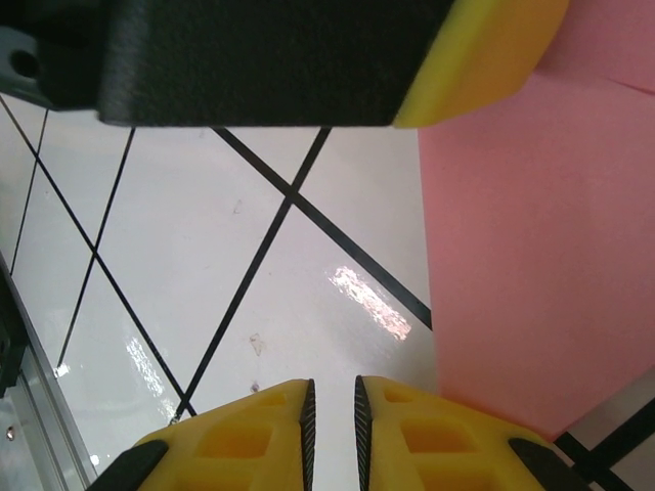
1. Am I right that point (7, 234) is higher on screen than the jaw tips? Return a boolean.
True.
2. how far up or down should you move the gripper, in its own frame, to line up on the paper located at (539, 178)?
It's 0.048 metres up.
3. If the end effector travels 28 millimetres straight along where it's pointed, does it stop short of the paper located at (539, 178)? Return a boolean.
false
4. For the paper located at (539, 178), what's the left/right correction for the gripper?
Estimate: 0.043 metres to the right.
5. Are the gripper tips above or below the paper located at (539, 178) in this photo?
In the photo, the gripper tips are below the paper located at (539, 178).
